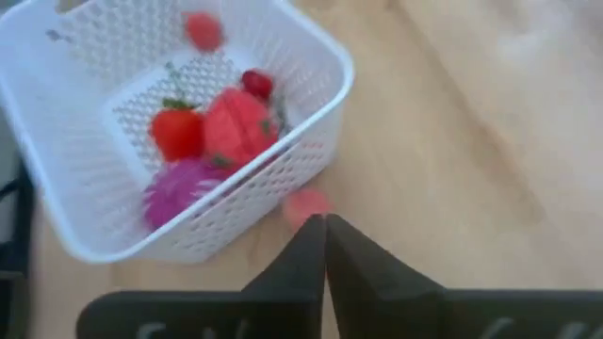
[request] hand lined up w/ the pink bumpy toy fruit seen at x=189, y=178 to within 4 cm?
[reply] No
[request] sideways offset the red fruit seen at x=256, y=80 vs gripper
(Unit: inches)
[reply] 1.7 left
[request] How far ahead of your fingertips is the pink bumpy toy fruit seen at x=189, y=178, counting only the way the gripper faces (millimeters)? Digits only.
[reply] 76
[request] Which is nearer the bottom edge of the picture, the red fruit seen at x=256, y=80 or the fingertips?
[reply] The fingertips
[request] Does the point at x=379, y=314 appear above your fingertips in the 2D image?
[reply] No
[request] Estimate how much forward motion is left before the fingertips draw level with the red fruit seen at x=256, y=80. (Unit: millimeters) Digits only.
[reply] 136
